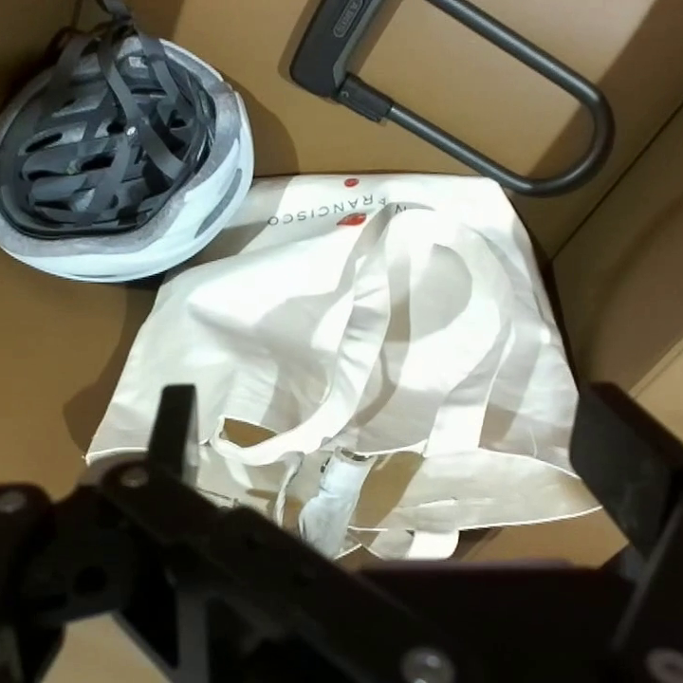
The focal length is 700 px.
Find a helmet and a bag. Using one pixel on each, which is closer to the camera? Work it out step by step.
Helmet: pixel (118, 155), depth ~ 63.1 cm
Bag: pixel (350, 323), depth ~ 54.4 cm
Compare the depths: 54.4 < 63.1
Closer to the camera: bag
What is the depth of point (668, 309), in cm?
50.2
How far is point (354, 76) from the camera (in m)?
0.638
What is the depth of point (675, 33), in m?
0.597
